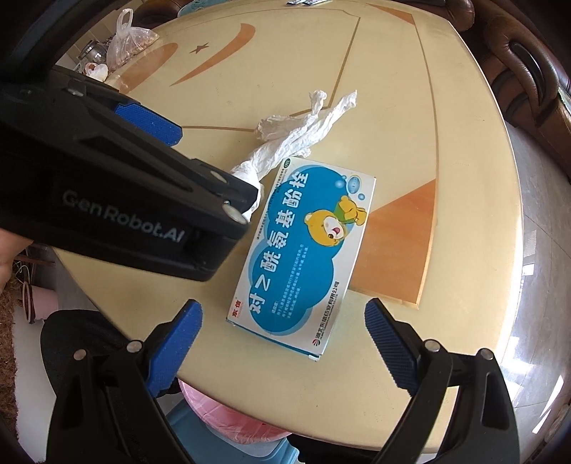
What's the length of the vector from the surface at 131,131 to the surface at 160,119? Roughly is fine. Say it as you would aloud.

Eleven centimetres

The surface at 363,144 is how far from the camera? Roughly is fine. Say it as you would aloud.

Fifteen centimetres

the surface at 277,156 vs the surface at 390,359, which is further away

The surface at 277,156

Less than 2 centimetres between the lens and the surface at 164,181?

Nope

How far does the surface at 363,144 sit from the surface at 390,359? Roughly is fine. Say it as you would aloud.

Fifteen centimetres

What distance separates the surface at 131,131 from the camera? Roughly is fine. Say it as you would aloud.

Four centimetres

